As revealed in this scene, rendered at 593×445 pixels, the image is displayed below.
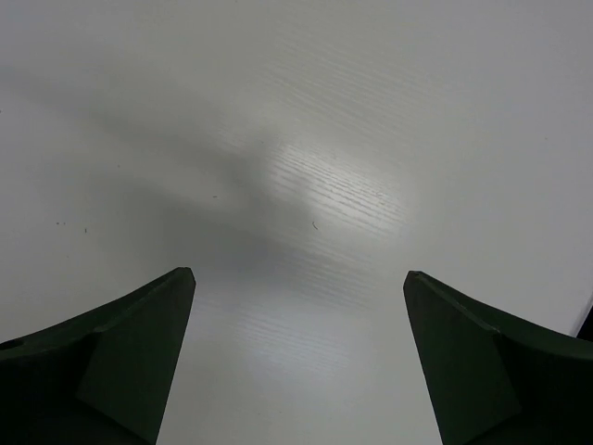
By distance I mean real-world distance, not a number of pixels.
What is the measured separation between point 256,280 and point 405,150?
146 millimetres

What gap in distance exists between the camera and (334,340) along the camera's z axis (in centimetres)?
28.7

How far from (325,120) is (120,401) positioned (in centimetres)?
21.4

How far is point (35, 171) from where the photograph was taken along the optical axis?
23.8 cm

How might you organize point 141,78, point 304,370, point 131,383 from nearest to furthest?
point 131,383 → point 141,78 → point 304,370

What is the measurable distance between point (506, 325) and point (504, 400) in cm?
1.8

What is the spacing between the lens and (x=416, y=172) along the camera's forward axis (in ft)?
0.893

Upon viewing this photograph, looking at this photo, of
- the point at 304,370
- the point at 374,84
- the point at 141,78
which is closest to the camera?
the point at 141,78

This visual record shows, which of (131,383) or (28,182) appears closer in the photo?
(131,383)

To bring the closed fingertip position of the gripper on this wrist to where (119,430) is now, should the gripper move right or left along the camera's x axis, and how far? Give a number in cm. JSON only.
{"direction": "left", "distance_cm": 4.3}

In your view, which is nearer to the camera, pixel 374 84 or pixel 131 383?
pixel 131 383

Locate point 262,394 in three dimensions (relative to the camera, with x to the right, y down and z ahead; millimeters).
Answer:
(-32, 132, 287)

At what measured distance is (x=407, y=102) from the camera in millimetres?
262

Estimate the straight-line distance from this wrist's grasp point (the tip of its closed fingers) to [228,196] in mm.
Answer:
127

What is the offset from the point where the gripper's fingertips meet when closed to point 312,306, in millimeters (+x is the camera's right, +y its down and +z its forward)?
(10, 39, 131)

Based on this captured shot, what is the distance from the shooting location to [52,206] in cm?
24.3

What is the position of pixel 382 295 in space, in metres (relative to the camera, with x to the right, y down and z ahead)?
(0.062, 0.053, 0.285)

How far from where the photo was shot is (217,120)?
248 mm

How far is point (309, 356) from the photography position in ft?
0.940

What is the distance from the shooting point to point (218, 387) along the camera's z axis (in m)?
0.281

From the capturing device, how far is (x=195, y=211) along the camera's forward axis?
0.256 metres

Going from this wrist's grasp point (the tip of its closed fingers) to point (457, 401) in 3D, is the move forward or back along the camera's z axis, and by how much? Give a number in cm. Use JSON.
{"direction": "back", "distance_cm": 4.9}

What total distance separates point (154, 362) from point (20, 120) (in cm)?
21.3

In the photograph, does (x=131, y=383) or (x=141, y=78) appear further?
(x=141, y=78)

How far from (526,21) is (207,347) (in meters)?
0.337

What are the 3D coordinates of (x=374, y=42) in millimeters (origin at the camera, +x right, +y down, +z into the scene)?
(50, -129, 252)

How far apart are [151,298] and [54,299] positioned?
0.196 metres
